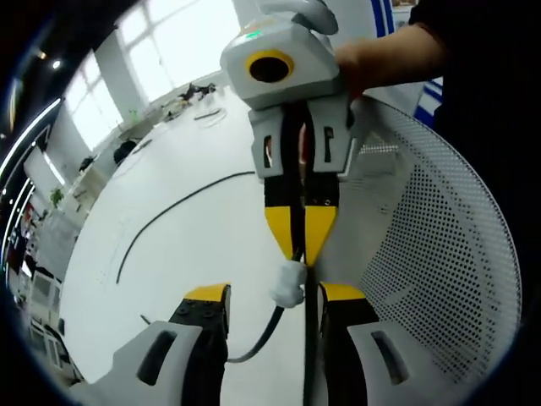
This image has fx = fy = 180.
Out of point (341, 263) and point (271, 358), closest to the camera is point (271, 358).
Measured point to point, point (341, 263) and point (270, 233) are 14.0 cm apart.
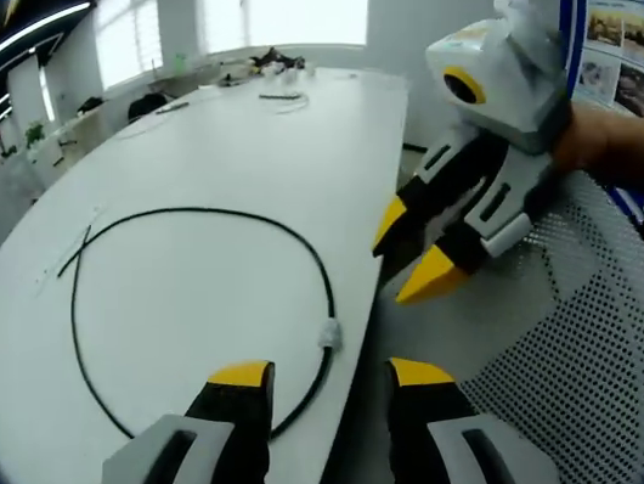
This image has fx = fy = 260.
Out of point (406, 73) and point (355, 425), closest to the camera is point (355, 425).
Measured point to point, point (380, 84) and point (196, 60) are 204.1 cm apart.
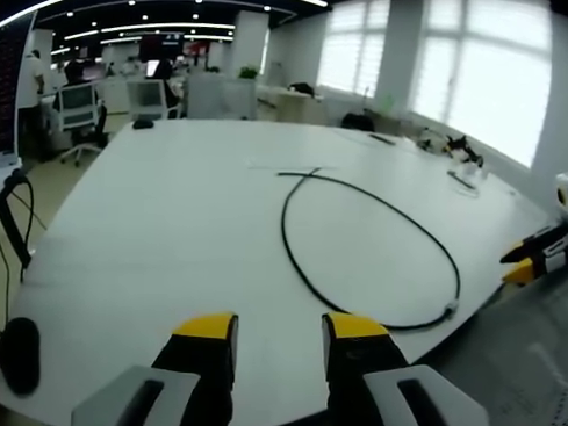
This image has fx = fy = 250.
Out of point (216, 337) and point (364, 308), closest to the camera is point (216, 337).
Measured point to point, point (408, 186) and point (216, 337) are 79.2 cm apart.
